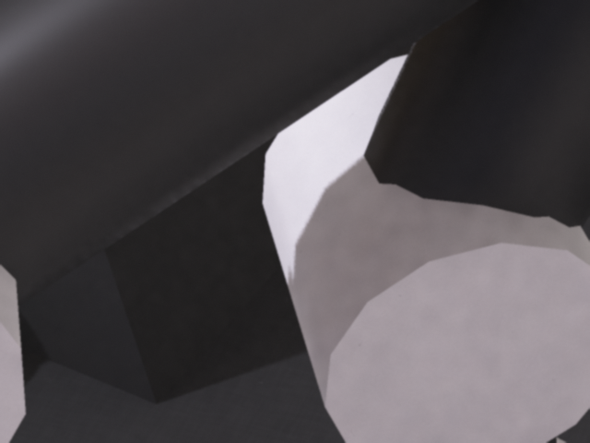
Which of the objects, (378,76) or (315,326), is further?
(378,76)

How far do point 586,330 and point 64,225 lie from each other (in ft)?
0.592

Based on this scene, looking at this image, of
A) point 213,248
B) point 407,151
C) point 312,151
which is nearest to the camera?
point 407,151

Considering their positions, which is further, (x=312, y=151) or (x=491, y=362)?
(x=312, y=151)

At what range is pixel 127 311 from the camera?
0.692 m

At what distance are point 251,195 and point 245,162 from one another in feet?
0.068

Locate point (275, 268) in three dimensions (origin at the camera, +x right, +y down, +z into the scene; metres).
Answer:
(-0.011, 0.026, 0.794)

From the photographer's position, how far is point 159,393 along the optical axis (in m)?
0.732

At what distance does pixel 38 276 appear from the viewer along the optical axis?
1.230 ft

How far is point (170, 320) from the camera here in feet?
2.373

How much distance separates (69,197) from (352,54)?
8.1 cm

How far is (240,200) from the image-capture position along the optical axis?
748 millimetres

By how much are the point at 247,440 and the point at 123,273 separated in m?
0.103

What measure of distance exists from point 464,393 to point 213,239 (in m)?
0.294

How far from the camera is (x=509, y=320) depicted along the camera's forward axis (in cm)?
44.7

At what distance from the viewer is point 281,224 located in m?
0.504

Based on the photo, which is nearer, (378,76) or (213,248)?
(378,76)

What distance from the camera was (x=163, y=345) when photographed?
724 mm

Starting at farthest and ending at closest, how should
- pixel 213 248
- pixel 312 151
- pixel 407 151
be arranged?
pixel 213 248 → pixel 312 151 → pixel 407 151

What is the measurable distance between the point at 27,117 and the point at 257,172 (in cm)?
40.6

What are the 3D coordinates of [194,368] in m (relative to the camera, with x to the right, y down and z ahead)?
(-0.053, 0.077, 0.747)

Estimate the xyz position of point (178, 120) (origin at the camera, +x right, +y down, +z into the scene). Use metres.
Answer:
(-0.029, -0.025, 0.359)

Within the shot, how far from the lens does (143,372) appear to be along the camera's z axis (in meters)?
0.719
